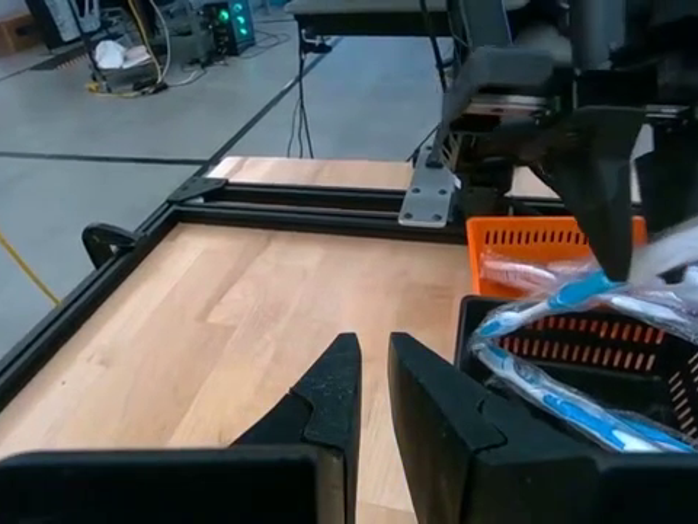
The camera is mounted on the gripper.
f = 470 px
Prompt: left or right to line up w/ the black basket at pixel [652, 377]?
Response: right

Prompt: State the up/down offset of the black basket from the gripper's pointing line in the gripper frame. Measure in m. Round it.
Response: 0.13 meters down

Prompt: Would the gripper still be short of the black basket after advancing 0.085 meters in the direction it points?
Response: yep

